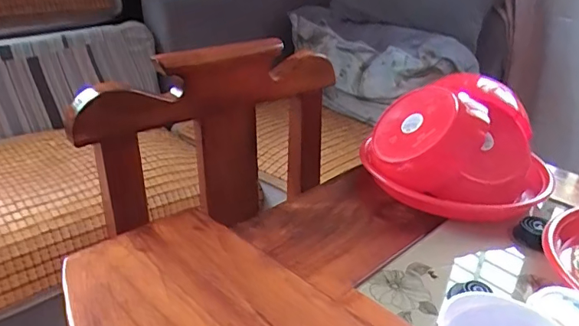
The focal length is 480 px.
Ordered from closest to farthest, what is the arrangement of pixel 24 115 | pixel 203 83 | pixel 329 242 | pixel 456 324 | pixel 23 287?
pixel 456 324, pixel 329 242, pixel 203 83, pixel 23 287, pixel 24 115

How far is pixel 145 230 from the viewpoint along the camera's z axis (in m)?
0.601

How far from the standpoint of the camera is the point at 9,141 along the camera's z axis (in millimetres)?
1616

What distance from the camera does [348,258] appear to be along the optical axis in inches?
22.35

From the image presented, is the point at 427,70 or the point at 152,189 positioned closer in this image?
the point at 152,189

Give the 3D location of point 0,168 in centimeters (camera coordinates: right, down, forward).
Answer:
(-86.0, 1.7, 144.1)

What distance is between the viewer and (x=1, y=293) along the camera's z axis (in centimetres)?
109.0

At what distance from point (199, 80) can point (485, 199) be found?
0.459 m

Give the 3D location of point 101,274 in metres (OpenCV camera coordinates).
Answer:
(-0.205, 0.122, 0.528)

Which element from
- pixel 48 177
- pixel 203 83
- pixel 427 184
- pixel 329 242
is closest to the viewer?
pixel 329 242

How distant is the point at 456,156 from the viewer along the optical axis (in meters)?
0.649

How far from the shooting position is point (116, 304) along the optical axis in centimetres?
48.7

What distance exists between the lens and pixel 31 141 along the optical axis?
5.389ft

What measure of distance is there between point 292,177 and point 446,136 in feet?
1.655

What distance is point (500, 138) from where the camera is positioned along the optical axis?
68.5cm

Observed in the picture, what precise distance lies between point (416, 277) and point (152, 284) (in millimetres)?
290

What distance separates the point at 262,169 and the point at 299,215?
37.47 inches

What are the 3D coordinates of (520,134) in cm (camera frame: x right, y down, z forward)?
(33.6, -4.2, 70.5)

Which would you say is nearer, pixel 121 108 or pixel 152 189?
pixel 121 108

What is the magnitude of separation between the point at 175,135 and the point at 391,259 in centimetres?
137.1

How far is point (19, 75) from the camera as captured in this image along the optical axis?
1718 millimetres

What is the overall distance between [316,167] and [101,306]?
688 millimetres
